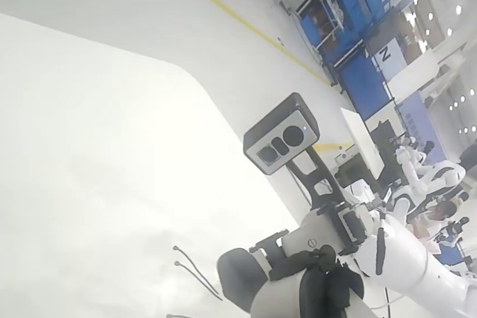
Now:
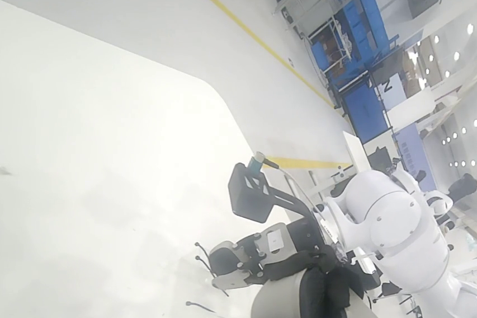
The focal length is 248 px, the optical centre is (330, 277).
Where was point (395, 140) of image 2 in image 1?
[398, 112]
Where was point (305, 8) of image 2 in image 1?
out of view
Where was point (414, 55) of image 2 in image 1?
[411, 16]
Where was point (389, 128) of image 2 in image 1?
[391, 100]
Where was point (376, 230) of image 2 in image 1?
moved
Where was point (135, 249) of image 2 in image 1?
[117, 258]
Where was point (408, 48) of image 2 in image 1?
[404, 8]
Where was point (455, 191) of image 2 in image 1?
[467, 159]
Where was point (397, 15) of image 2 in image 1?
out of view
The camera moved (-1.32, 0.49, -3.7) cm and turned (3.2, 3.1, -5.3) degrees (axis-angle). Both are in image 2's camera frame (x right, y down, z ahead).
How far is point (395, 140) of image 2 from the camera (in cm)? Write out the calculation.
In image 1: (398, 112)
Lens distortion: small
Without the rotation = (398, 112) rotated by (-3.2, -3.1, 5.3) degrees = (395, 139)
Shift in y = 139 - 140 = -1 px, too small to triangulate
Estimated depth ≈ 531.1 cm
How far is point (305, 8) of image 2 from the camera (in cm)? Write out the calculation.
In image 1: out of view, so can't triangulate
Estimated depth ≈ 425.9 cm
